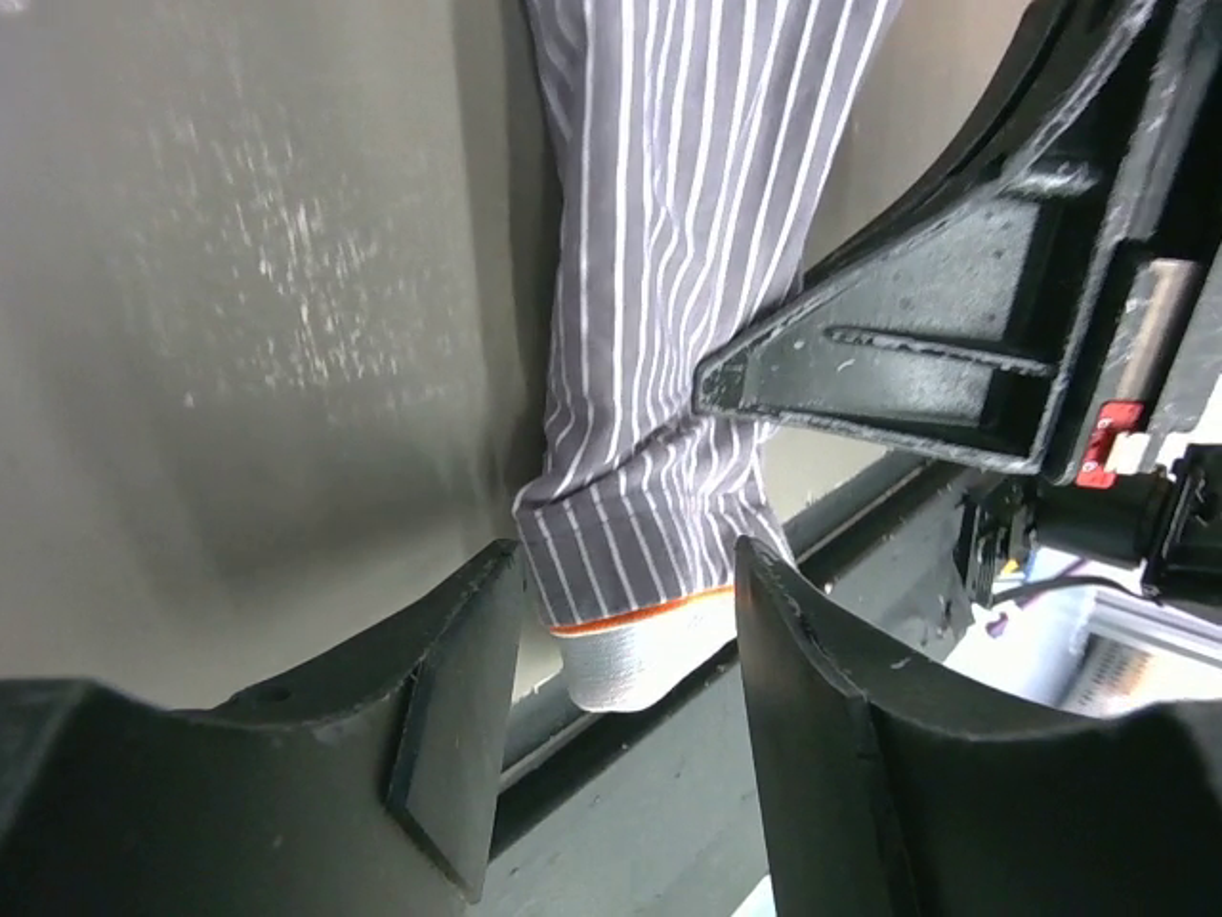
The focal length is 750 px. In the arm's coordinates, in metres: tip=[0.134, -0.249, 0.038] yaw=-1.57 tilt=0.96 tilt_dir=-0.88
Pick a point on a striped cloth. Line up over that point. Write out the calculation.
Striped cloth: pixel (697, 113)
Spot straight below the gripper: (609, 549)
Offset right in the image ≈ 0.026 m
Offset up in the image ≈ 0.083 m
Image right, in the arm's axes = (cos(yaw), sin(yaw)) = (cos(-1.57), sin(-1.57)) = (0.001, -1.000)
Image up, in the arm's axes = (-sin(yaw), cos(yaw)) = (1.000, 0.001)
Move = offset right × image right + offset up × image up = 0.026 × (0.001, -1.000) + 0.083 × (1.000, 0.001) = (0.083, -0.026) m
Goal = tip + move = (0.134, -0.249) + (0.083, -0.026) = (0.217, -0.275) m
Distance to move = √(0.083² + (-0.026)²) = 0.087 m
Lined up to begin with (within 0.02 m)? 0.087 ≥ 0.02, so no
